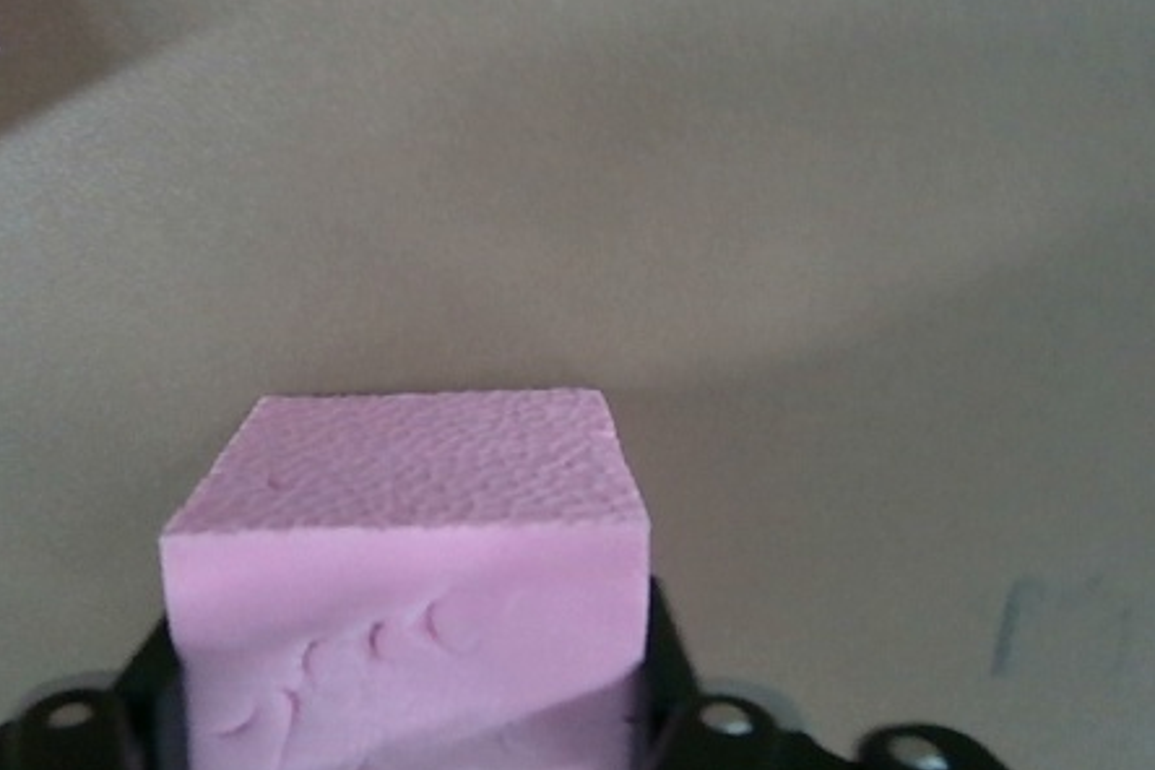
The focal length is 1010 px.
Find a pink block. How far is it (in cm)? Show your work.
Position in the image: (407, 576)
Opposite edges: (175, 639), (643, 639)
Size in pixels = 643 − 175 = 468 px
Physical size ≈ 5.7 cm
Depth = focal length × physical size ÷ size in pixels = 1010 × 5.7 ÷ 468 = 12.3 cm
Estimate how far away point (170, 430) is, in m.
0.180
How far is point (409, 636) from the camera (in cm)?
12.1
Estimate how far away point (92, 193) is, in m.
0.172
